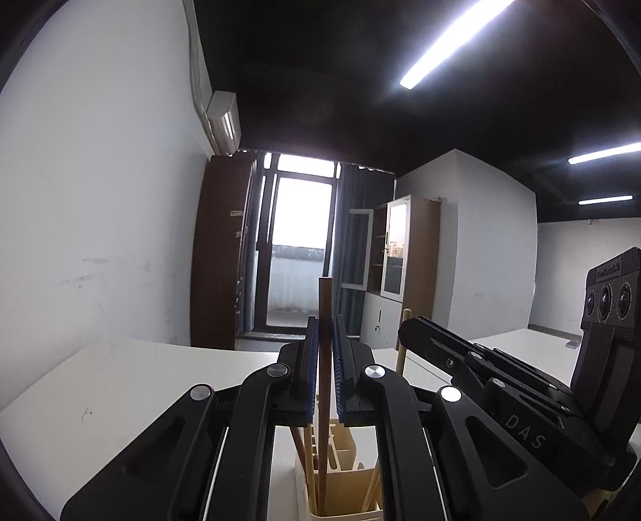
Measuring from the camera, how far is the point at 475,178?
2.006 metres

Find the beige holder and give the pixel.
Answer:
(340, 480)

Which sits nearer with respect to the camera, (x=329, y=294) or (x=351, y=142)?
(x=329, y=294)

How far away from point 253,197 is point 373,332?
2.101 metres

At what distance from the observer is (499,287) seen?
2.085 metres

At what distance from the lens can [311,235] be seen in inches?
125.06

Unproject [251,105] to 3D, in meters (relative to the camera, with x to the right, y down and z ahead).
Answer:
(-0.777, -1.691, 2.129)

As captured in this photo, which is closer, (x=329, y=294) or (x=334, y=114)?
(x=329, y=294)

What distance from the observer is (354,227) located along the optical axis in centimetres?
300.4

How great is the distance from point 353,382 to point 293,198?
126.08 inches

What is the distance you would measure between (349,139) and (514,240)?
2.268 metres

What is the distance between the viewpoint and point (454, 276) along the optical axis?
1.976 m

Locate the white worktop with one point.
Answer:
[120, 384]

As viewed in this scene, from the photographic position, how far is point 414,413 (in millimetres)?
54

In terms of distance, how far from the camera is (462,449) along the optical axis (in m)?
0.041

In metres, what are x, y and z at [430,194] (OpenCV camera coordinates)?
(1.117, -0.748, 2.364)

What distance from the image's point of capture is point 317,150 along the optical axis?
2.866m

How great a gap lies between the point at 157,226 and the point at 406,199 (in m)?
2.054

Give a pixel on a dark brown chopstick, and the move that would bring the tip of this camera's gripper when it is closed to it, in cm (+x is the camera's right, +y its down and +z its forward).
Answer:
(325, 321), offset (0.0, -1.0, -2.4)

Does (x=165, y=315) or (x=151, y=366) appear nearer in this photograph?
(x=151, y=366)
